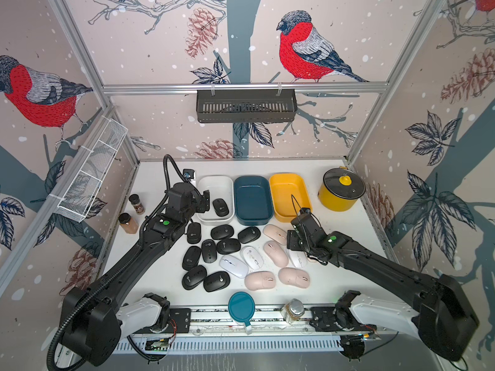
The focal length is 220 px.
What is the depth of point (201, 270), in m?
0.832
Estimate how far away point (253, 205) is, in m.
1.030
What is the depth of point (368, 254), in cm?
52.1
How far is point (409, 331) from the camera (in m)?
0.486
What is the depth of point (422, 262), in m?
0.789
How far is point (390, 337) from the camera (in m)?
0.701
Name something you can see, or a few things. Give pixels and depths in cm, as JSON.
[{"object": "black mouse", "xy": [250, 234], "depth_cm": 92.1}, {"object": "teal storage box", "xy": [253, 197], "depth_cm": 106.8}, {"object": "glass jar silver lid", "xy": [292, 311], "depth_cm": 67.0}, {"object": "black mouse", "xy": [200, 272], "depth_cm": 82.4}, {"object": "black mouse", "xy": [223, 231], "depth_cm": 93.2}, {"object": "black mouse", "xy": [224, 246], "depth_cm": 88.9}]
